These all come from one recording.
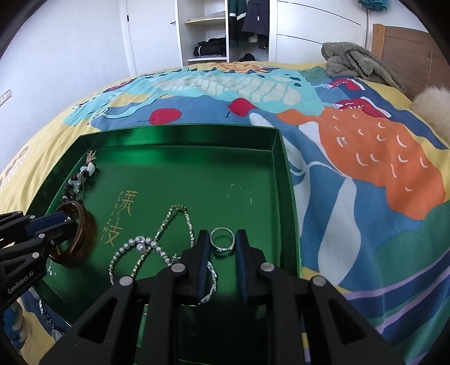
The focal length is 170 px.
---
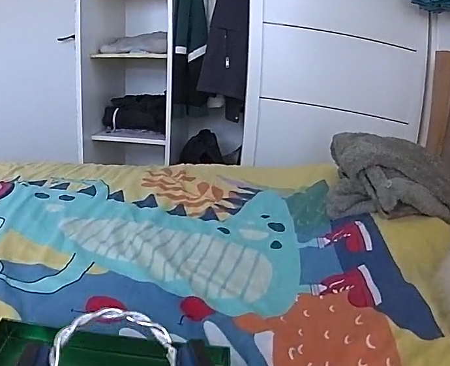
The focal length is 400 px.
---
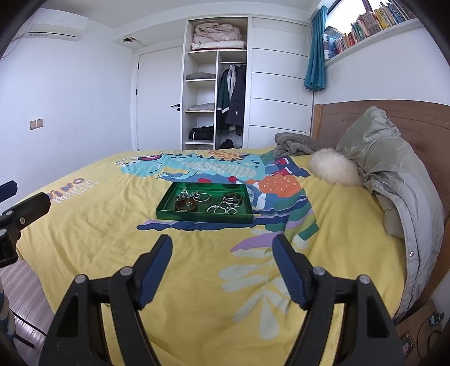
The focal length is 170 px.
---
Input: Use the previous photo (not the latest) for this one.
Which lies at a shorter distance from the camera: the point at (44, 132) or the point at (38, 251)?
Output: point at (38, 251)
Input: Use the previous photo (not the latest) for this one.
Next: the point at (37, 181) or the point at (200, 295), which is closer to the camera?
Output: point at (200, 295)
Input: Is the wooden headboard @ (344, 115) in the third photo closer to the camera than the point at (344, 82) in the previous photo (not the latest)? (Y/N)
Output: Y
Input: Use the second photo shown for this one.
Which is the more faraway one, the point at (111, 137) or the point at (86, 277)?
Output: point at (111, 137)
